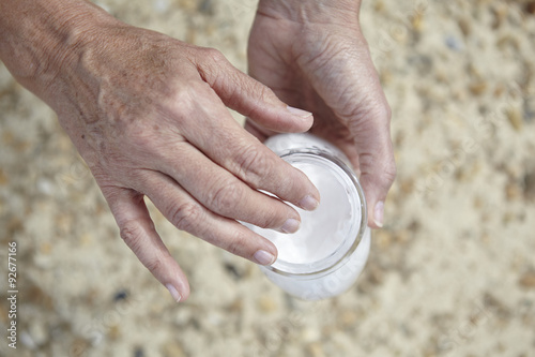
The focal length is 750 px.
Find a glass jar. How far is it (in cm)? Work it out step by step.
Position in the image: (322, 226)
Edge pixels: (320, 138), (320, 297)
Span in the image = 297 - 138 = 159 px
Physical span: about 9.3 cm
Distance = focal length * physical span / span in the image = 750 * 9.3 / 159 = 43.9 cm
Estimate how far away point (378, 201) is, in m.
0.47
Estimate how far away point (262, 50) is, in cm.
52.3
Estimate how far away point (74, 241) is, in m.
0.62
